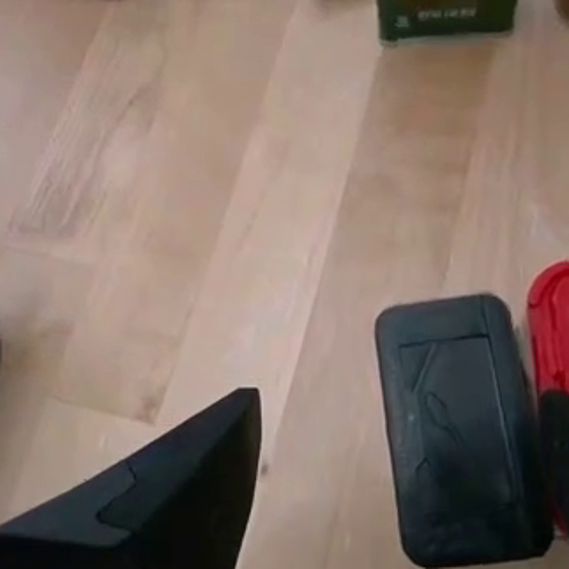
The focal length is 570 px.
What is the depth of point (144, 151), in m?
0.25
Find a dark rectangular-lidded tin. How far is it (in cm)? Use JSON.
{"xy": [456, 424], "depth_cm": 12.1}
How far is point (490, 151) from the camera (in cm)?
23.2
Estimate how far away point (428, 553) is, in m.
0.12
